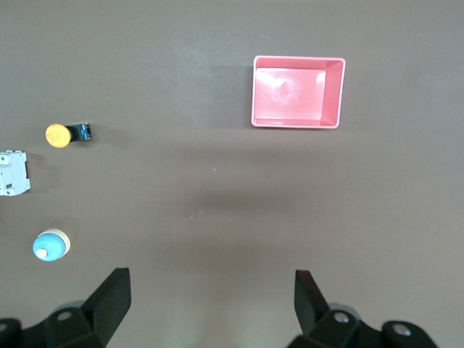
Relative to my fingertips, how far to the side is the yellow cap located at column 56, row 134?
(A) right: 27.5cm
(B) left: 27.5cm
B
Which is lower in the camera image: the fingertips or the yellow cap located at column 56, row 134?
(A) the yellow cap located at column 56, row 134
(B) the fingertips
B
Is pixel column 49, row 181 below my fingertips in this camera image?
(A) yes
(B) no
B
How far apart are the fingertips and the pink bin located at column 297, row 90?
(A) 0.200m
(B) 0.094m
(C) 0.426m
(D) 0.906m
C
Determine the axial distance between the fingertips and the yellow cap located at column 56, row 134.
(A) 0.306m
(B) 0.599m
A
